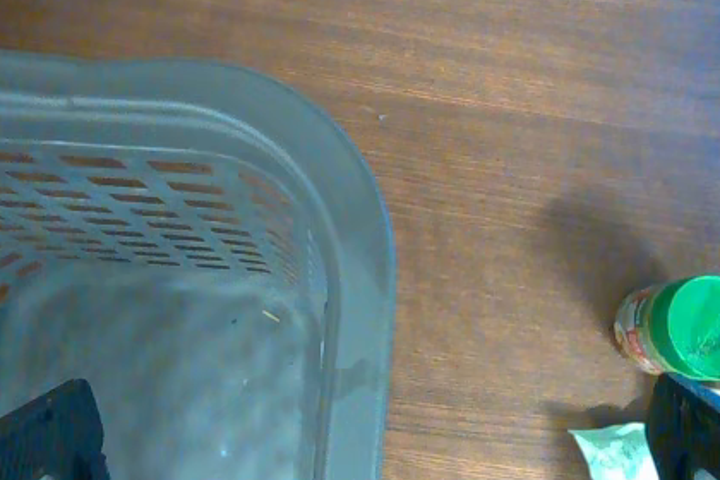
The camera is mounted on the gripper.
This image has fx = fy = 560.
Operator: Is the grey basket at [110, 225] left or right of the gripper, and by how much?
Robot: It comes to 152 mm to the left.
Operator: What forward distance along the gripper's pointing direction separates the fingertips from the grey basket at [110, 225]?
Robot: 210 mm ahead.
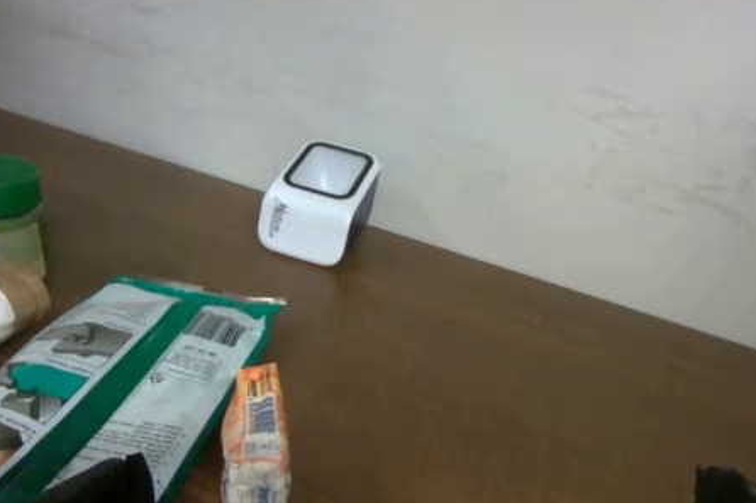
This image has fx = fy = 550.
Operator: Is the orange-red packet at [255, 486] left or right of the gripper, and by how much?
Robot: It comes to 75 mm to the left.
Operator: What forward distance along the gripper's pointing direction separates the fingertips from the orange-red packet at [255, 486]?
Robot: 127 mm ahead.
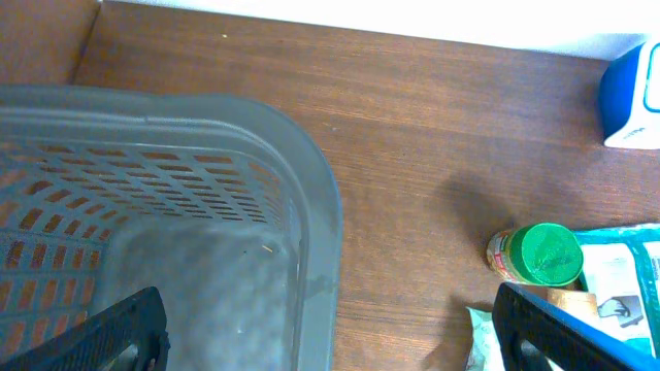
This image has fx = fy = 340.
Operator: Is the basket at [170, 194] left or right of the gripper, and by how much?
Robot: It comes to 147 mm to the left.
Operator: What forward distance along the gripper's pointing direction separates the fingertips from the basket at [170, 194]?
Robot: 201 mm ahead.
